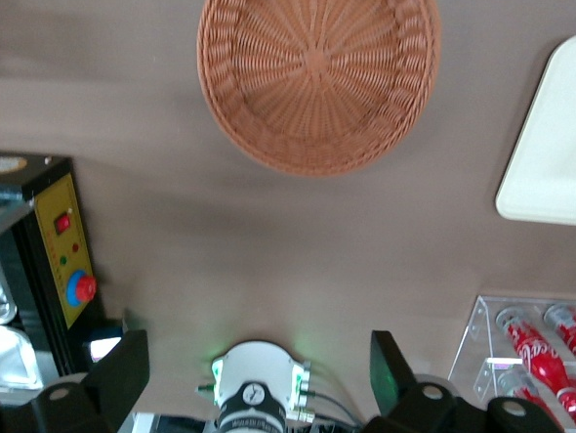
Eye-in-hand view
(1) What depth would a depth sensor at the camera report for point x=3, y=370?
A. 233.4 cm
B. 67.1 cm
C. 125.2 cm
D. 36.0 cm
Solution: B
(2) What depth would a depth sensor at the camera report for point x=39, y=294?
A. 26.8 cm
B. 38.4 cm
C. 55.0 cm
Solution: C
(3) What depth would a depth sensor at the camera report for point x=106, y=217?
A. 112.5 cm
B. 63.0 cm
Solution: B
